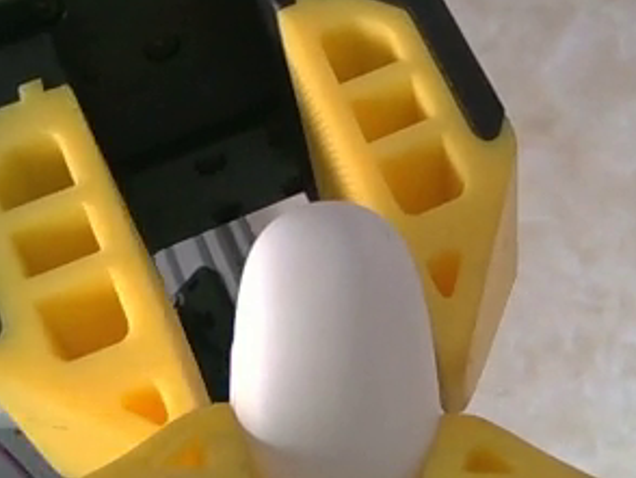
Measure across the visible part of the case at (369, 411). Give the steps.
Physical size ≈ 1.9 cm
Edge pixels: (245, 429), (439, 401)
Size in the image = sqrt((439 - 245)^2 + (429 - 401)^2) = 196 px
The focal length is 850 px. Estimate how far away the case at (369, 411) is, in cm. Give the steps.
Distance = focal length * physical size / size in the image = 850 * 1.9 / 196 = 8.2 cm
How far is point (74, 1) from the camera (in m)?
0.14
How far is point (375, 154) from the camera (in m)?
0.12
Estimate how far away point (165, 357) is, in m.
0.11
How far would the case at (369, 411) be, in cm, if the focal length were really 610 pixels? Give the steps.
Distance = focal length * physical size / size in the image = 610 * 1.9 / 196 = 5.9 cm
